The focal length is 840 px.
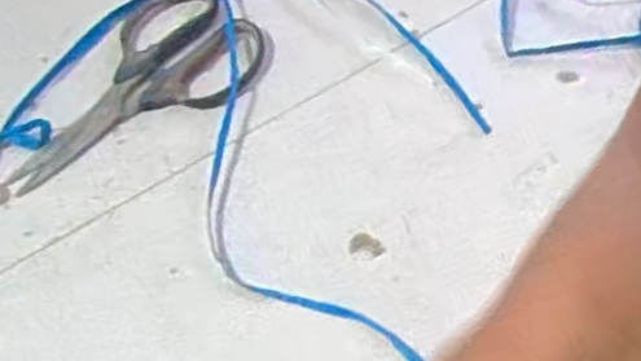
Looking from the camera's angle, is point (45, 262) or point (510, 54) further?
point (510, 54)

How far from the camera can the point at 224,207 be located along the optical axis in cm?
51.1

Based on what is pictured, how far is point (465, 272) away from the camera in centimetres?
48.5

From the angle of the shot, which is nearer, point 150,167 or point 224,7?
point 150,167

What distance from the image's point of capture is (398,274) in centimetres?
48.6

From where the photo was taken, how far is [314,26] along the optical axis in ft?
1.899

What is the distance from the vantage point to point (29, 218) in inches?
19.96

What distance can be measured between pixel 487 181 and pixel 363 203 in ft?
0.255

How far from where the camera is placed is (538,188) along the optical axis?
514mm

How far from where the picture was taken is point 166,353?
0.461 m

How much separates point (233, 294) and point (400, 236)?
104 millimetres

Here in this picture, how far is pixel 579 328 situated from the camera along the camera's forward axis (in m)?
0.220

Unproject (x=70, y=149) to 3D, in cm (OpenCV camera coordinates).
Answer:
(-15.6, -1.9, 52.4)

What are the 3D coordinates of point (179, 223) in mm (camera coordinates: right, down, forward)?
(-84, 26, 504)

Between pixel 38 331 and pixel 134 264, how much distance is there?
6.4 cm

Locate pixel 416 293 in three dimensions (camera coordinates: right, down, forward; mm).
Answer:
(54, 64, 479)

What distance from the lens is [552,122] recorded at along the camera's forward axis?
54.0cm

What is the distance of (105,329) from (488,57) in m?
0.300

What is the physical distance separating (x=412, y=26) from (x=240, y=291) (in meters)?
0.225

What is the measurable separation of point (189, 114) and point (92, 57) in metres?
0.079
